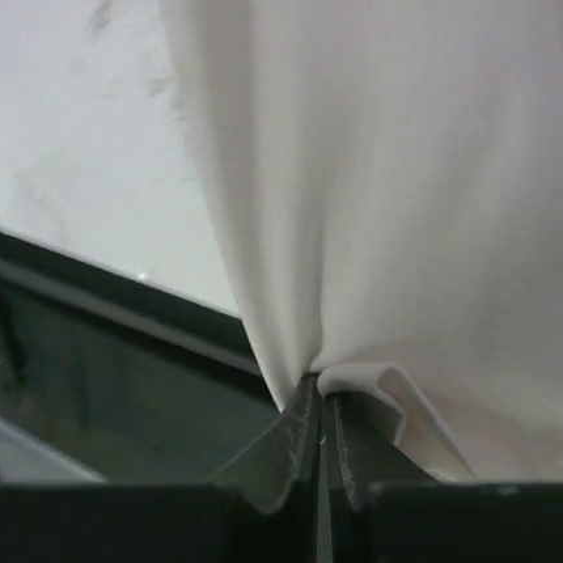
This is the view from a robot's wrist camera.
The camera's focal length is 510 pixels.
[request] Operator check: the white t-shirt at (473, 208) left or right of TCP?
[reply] Right!
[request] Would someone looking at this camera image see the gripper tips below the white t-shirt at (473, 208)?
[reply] Yes
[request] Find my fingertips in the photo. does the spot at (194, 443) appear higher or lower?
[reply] Lower
